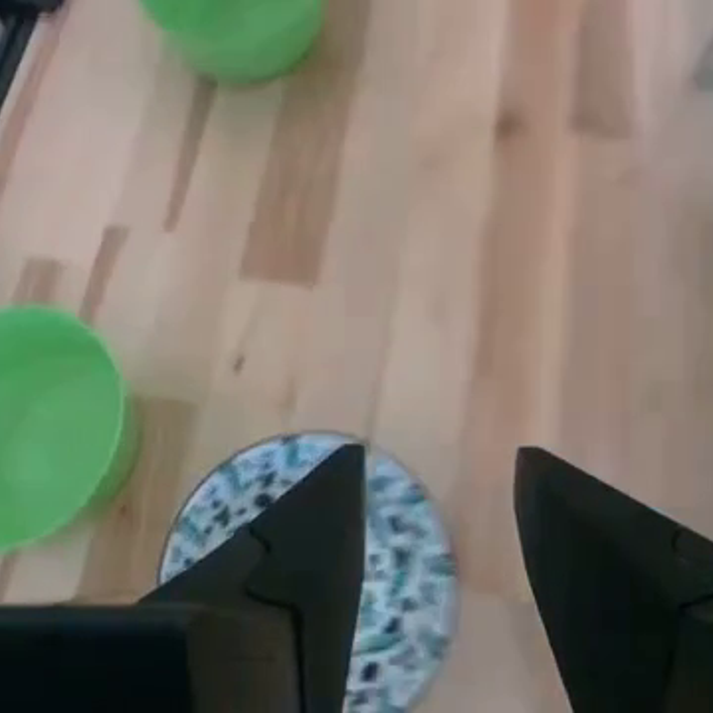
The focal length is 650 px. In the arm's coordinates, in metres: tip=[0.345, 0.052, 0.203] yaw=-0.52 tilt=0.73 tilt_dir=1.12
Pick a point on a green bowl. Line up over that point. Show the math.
Green bowl: pixel (8, 426)
Where the gripper would land: (428, 553)
Error right in the picture ≈ -0.223 m
Error up in the picture ≈ 0.069 m
Picture right, in the arm's axes = (cos(yaw), sin(yaw)) = (cos(-0.52), sin(-0.52)) = (0.868, -0.497)
Picture up, in the arm's axes = (-sin(yaw), cos(yaw)) = (0.497, 0.868)
Move = error right × picture right + error up × picture up = -0.223 × (0.868, -0.497) + 0.069 × (0.497, 0.868) = (-0.159, 0.171) m
Target = tip + move = (0.345, 0.052) + (-0.159, 0.171) = (0.186, 0.223) m
Length of the move = √((-0.159)² + 0.171²) = 0.233 m
Lined up already (within 0.02 m)? 0.233 ≥ 0.02, so no
